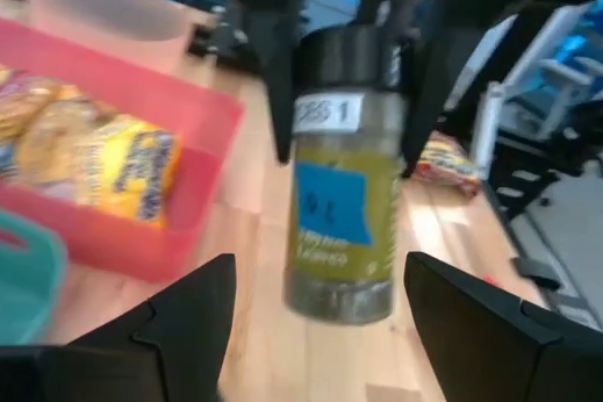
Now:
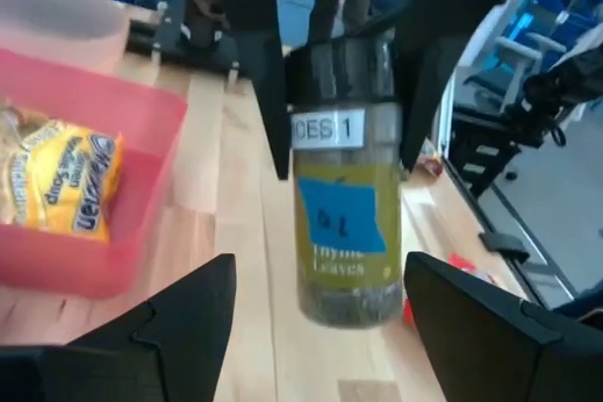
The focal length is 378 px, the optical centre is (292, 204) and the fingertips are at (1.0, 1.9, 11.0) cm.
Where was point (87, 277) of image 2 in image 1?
[147, 261]
